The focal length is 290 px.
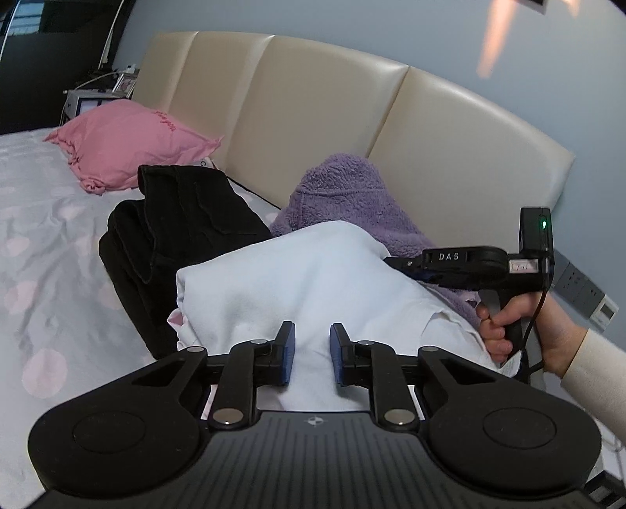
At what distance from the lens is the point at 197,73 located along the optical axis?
0.94m

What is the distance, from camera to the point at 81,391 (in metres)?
0.23

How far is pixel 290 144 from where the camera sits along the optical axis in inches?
32.47

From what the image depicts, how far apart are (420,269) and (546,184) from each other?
1.647 ft

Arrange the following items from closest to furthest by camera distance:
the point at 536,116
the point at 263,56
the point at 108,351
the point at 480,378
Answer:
the point at 480,378, the point at 108,351, the point at 536,116, the point at 263,56

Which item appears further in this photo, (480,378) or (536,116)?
(536,116)

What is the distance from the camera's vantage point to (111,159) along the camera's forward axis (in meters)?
0.61

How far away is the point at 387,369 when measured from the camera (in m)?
0.08

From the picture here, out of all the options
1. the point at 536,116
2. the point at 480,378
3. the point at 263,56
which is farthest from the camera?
the point at 263,56

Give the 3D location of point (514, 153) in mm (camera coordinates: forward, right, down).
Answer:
(532, 464, -255)

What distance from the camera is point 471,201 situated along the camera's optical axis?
0.62 m

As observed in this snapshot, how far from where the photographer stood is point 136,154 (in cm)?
65.2

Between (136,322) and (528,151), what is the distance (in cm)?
83.3

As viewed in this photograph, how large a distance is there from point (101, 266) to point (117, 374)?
0.720ft

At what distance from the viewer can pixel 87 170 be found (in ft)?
1.95

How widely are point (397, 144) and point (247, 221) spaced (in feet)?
1.53

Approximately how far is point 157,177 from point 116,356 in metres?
0.23

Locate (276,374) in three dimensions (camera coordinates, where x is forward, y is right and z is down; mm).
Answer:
(94, -14, 38)

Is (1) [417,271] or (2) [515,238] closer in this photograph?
(1) [417,271]

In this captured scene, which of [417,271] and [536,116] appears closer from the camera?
[417,271]

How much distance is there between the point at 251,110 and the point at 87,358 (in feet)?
2.84

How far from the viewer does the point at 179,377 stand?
0.241 ft

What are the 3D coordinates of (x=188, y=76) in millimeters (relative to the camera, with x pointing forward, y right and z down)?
(963, -536, -786)
